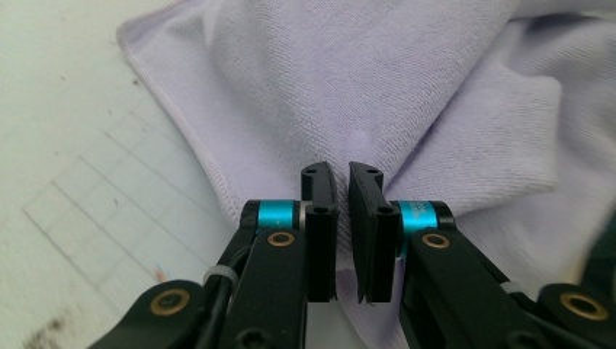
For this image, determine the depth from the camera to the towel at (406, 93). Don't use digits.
One hundred forty millimetres
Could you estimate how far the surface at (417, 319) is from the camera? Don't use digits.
Seventy millimetres
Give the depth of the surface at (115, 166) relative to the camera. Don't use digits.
One hundred eighty-two millimetres
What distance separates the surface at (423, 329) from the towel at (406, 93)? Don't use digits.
One hundred two millimetres
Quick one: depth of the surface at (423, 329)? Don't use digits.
Sixty-eight millimetres
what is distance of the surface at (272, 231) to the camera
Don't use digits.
Seventy-four millimetres
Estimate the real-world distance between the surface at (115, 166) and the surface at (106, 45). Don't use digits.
One hundred twelve millimetres
